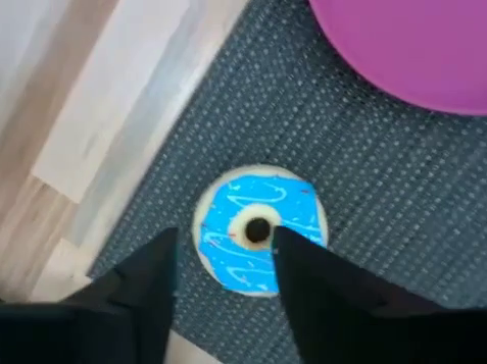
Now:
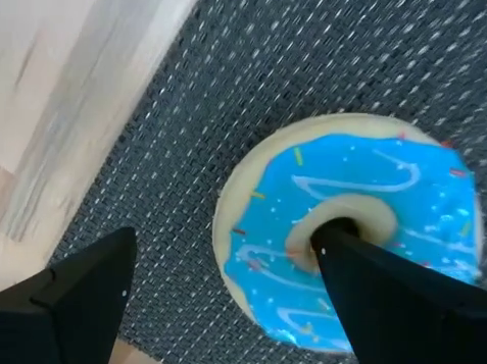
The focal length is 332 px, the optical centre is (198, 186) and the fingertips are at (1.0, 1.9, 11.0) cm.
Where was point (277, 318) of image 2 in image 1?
[226, 273]
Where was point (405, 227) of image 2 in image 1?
[284, 219]
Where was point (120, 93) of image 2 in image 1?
[142, 157]
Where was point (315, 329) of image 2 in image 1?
[248, 279]
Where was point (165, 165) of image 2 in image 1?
[167, 196]
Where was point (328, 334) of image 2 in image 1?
[255, 282]
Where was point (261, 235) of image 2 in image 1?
[215, 226]
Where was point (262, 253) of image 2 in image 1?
[216, 236]
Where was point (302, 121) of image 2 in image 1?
[236, 169]
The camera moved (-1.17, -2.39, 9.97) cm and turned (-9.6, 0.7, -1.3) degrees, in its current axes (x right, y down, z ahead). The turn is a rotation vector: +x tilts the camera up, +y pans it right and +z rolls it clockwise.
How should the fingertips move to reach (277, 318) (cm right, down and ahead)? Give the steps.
Match in image 1: (226, 273)
Lens distortion: small
Corrected for the turn = (226, 273) rotated by (9.6, -0.7, 1.3) degrees = (220, 216)
Parallax in y = 216 - 318 = -102 px
Pixels from centre = 216 - 186 = 30 px
Depth = (focal length * move down - pixels from centre * move ahead) / parallax = (332 * (-2.39) - 30 * 9.97) / (-102) = (-793.48 - 299.1) / (-102) = -1092.58 / (-102) = 10.7 cm
Right of the camera = (x - centre x) * depth / focal length = (277 - 198) * 10.7 / 332 = 2.5 cm
Down from the camera = (y - centre y) * depth / focal length = (318 - 186) * 10.7 / 332 = 4.3 cm
Offset = (right, down, depth) - fingertips = (2.5, 4.3, 10.7) - (1.0, 1.9, 11.0) = (1.5, 2.4, -0.3) cm
If I closed now, would that point be between the fingertips? no
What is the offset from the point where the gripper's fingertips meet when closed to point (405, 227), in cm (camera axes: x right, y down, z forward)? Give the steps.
Match in image 1: (284, 219)
Lens distortion: small
Corrected for the turn = (284, 219) rotated by (9.6, -0.7, 1.3) degrees = (279, 165)
Parallax in x = 279 - 405 = -126 px
Pixels from centre = 279 - 198 = 81 px
Depth = (focal length * move right - pixels from centre * move ahead) / parallax = (332 * (-1.17) - 81 * 9.97) / (-126) = (-388.44 - 807.57) / (-126) = -1196.01 / (-126) = 9.5 cm
Right of the camera = (x - centre x) * depth / focal length = (405 - 198) * 9.5 / 332 = 5.9 cm
Down from the camera = (y - centre y) * depth / focal length = (227 - 186) * 9.5 / 332 = 1.2 cm
Offset = (right, down, depth) - fingertips = (5.9, 1.2, 9.5) - (1.0, 1.9, 11.0) = (4.9, -0.7, -1.5) cm
If I closed now, would that point be between the fingertips? no
